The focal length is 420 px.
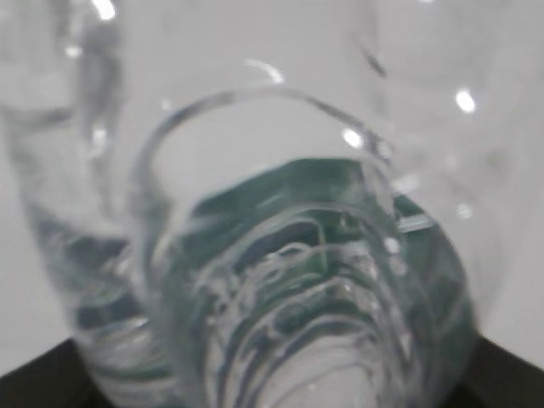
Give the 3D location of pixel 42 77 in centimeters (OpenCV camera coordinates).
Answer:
(-14.7, -7.1, 26.8)

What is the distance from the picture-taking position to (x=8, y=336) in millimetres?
281

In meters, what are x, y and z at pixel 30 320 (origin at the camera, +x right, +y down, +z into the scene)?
(-0.170, 0.092, 0.293)

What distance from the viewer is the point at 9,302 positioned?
28.1 centimetres

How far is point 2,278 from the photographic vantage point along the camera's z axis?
0.904 ft

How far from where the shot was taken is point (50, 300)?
0.304m

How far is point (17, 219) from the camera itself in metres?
0.282

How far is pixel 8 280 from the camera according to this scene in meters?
0.279

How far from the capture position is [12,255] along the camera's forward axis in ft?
0.921

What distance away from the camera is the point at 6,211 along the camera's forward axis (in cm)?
27.6

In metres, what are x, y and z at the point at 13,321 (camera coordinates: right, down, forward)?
(-0.175, 0.090, 0.283)

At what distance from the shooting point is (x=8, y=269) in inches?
10.98
